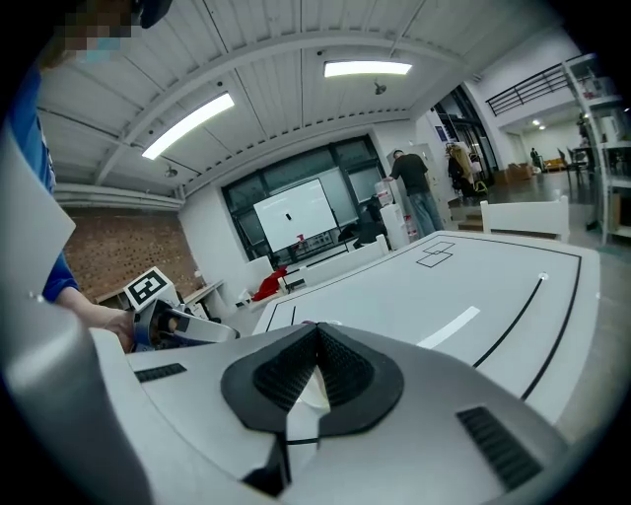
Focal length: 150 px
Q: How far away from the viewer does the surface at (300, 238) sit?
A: 2.41 m
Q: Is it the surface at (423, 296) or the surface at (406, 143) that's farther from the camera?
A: The surface at (406, 143)
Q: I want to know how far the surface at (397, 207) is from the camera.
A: 2.38 m
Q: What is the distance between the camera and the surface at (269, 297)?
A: 1.71 m
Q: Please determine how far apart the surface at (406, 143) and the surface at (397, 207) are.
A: 1.74 m
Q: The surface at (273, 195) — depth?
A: 2.27 m
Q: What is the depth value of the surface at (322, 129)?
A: 2.42 m
